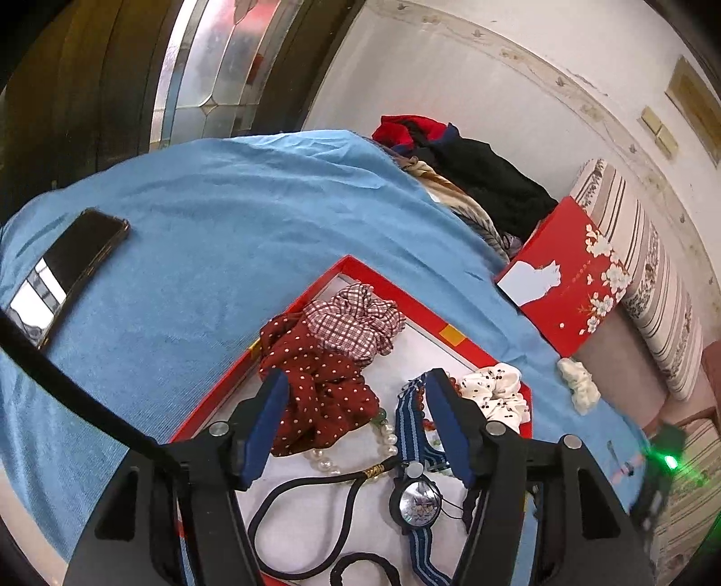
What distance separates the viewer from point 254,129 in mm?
747

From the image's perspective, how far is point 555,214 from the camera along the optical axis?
39.7 centimetres

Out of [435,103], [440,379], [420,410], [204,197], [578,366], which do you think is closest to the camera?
[440,379]

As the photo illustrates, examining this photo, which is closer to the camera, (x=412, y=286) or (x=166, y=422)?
(x=166, y=422)

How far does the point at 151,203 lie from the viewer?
22.5 cm

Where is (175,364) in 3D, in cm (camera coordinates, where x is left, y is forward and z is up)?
(12.4, 15.6, -4.3)

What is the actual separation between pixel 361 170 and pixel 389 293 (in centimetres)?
30.3

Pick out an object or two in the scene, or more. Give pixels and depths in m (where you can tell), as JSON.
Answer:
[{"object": "phone", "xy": [68, 271]}, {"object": "checked scrunchie", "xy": [356, 320], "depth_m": 0.220}, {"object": "striped-strap watch", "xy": [417, 498], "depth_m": 0.154}, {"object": "dark red dotted scrunchie", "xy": [322, 392], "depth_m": 0.159}, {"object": "red tray", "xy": [216, 397], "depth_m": 0.142}, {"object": "blue cloth", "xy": [216, 217], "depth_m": 0.257}]

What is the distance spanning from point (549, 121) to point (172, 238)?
0.95 m

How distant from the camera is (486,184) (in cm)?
59.7

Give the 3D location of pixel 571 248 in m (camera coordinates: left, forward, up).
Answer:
(-0.396, 0.399, 0.099)

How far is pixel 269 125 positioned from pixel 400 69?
0.50 metres

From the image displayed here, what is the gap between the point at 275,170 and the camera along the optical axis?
372 millimetres

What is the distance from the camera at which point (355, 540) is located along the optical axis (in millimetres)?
129

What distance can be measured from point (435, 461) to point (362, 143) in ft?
1.83

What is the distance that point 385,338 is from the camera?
8.38 inches

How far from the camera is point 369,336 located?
20.6 centimetres

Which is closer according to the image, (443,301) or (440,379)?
(440,379)
